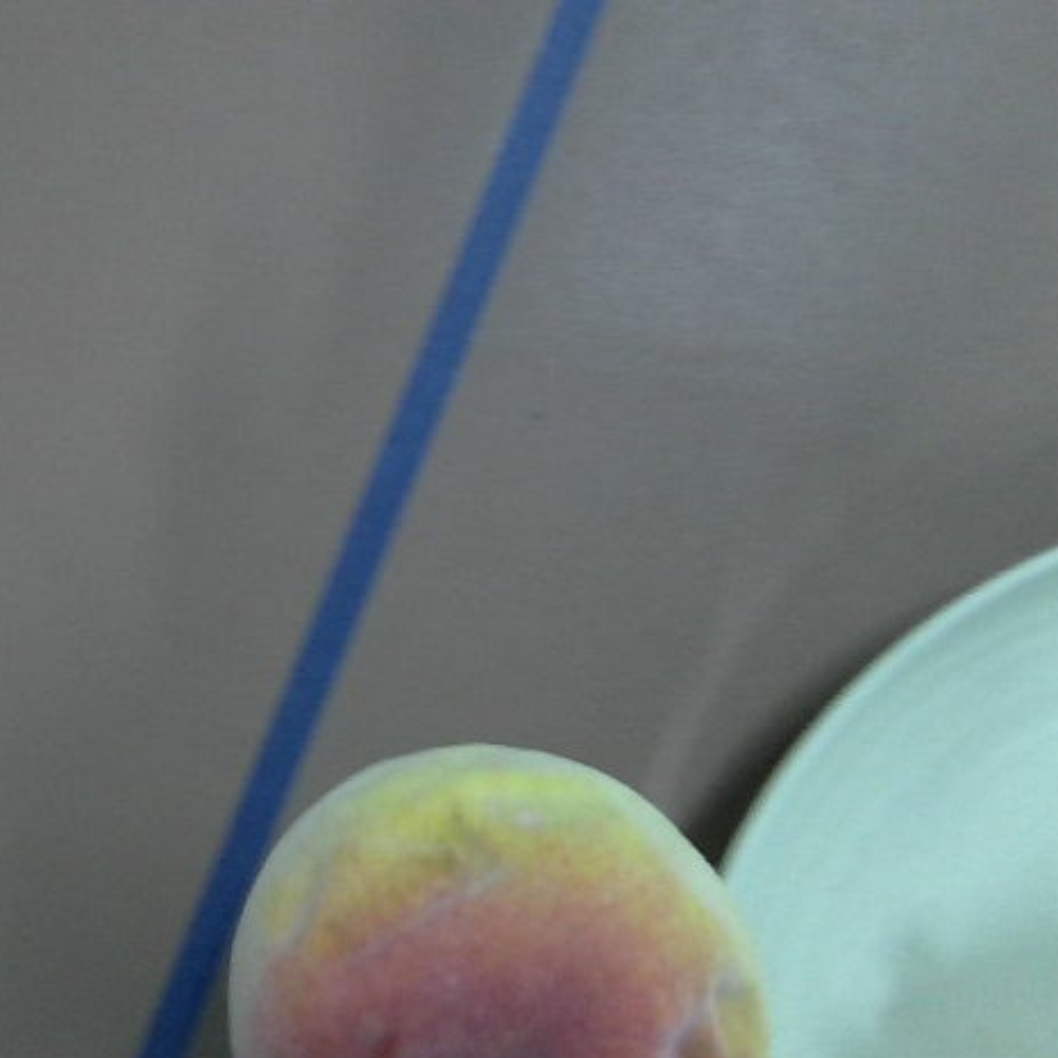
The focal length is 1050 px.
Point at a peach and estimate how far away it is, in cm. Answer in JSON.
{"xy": [480, 918], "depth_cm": 14.3}
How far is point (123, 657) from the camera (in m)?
0.237
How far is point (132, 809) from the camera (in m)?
0.236
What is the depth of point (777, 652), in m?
0.229
